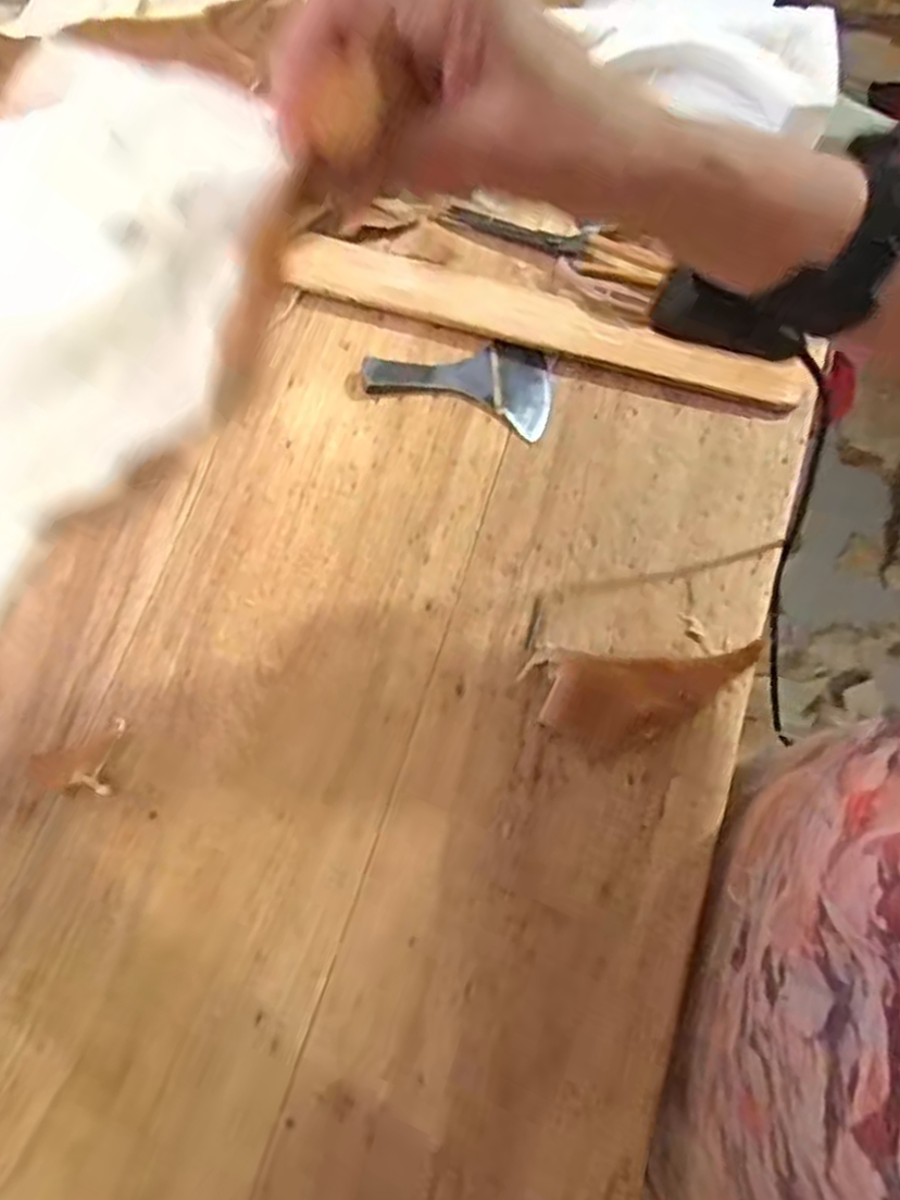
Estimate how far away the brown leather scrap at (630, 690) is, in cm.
45.1
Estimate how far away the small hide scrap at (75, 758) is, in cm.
43.2
